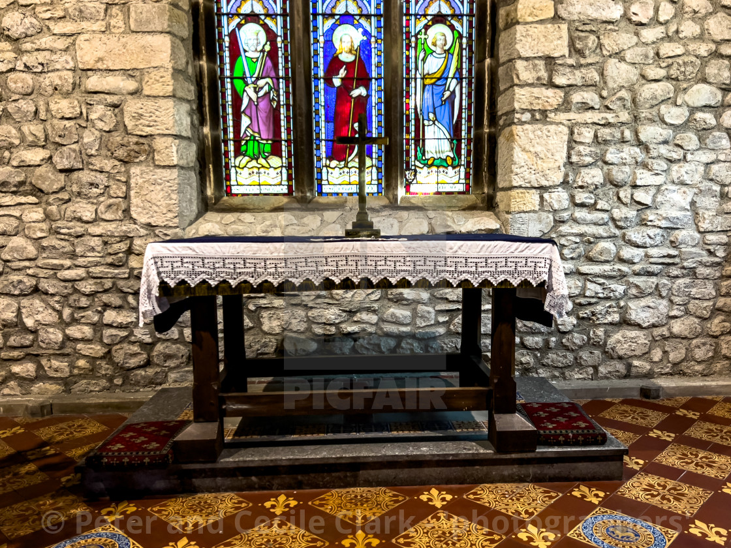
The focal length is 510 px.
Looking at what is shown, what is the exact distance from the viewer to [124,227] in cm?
327

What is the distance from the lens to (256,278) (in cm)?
224

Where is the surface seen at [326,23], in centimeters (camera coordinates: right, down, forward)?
(-28, -178, 361)

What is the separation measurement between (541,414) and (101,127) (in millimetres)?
3108

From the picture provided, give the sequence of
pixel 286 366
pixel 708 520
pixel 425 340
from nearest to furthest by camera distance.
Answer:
pixel 708 520 < pixel 286 366 < pixel 425 340

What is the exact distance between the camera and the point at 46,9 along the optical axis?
3.11 m

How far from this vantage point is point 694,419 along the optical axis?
315cm

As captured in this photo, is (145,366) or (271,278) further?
(145,366)

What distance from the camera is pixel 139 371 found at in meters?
3.43

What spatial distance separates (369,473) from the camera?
7.73 ft

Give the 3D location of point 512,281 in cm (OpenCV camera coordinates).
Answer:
(66, 3, 230)

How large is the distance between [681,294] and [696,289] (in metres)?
0.11

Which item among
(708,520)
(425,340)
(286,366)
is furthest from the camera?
(425,340)

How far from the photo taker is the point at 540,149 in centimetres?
337

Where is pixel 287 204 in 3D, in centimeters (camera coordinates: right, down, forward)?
(-57, -50, 370)

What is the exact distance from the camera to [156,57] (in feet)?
10.4

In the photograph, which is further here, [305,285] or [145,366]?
[145,366]

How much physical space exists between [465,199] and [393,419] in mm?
1775

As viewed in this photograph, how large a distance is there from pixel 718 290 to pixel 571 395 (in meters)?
1.29

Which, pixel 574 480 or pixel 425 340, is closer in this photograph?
pixel 574 480

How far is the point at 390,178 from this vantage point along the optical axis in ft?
12.3

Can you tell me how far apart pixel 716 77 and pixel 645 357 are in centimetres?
194

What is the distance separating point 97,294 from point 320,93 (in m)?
2.06
